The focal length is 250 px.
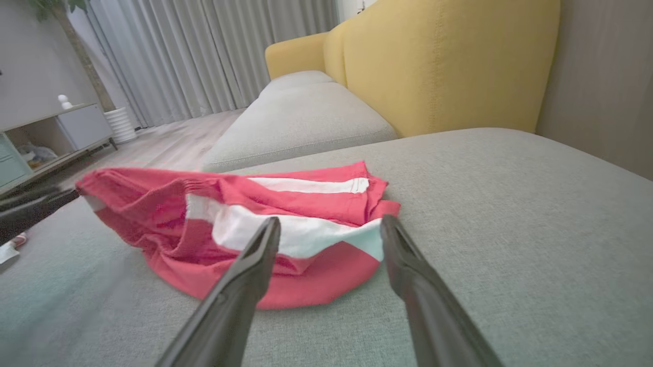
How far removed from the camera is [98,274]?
10.09 inches

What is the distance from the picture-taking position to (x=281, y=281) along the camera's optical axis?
7.56 inches

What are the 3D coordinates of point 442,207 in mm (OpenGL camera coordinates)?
(120, -4, -262)

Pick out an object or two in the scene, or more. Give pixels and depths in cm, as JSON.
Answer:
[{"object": "yellow backrest", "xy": [448, 67], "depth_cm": 53.4}]

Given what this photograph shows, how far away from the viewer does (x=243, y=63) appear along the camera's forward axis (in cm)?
328.2

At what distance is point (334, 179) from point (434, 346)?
0.24 meters

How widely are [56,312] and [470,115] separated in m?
0.76

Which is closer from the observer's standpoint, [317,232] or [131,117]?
[317,232]

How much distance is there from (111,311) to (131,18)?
4.18m

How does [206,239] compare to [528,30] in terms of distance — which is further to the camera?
[528,30]

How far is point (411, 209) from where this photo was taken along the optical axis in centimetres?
26.5

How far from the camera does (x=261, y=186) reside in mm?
249

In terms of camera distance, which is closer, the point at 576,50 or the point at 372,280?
the point at 372,280

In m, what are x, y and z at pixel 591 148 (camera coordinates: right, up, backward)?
(0.580, 0.121, -0.524)

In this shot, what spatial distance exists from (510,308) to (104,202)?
36.0 centimetres

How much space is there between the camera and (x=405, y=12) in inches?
23.72

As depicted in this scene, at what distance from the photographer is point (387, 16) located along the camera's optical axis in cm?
72.1

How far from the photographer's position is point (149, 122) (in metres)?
3.48
